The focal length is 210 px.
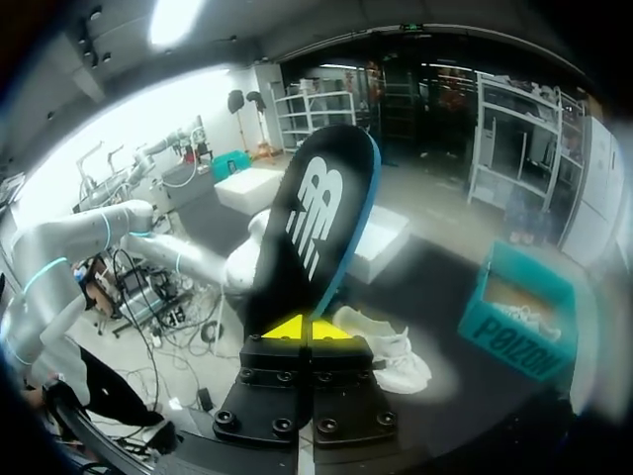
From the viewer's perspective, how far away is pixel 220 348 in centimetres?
126.5

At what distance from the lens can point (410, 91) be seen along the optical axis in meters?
3.711

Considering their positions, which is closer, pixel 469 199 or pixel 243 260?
pixel 243 260

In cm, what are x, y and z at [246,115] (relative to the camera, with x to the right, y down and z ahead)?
(-145.2, -281.5, 402.0)

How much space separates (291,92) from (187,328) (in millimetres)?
5338

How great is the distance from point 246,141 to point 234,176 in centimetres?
364.6

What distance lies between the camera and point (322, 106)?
3.666 meters

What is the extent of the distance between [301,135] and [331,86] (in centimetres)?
143.4

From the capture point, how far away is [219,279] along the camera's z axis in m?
0.489

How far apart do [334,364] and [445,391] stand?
1.662 feet

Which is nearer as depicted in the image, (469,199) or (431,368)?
(431,368)

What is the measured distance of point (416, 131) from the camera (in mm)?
4161

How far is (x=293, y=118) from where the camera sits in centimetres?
458.9

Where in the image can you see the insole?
(312, 227)

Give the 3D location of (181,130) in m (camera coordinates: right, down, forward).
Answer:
(-0.928, -0.781, 1.146)

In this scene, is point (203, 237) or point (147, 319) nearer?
point (203, 237)

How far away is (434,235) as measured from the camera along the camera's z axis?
1.902 metres

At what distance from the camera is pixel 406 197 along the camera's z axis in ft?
8.425
